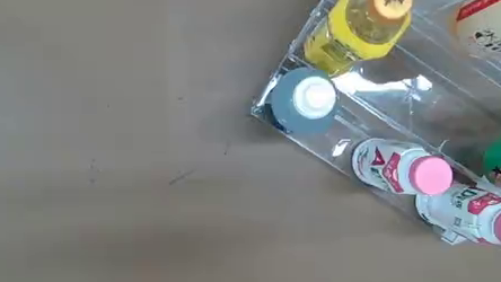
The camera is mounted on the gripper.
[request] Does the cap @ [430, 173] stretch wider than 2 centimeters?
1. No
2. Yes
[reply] 2
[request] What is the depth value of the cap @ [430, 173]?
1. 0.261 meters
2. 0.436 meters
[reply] 2
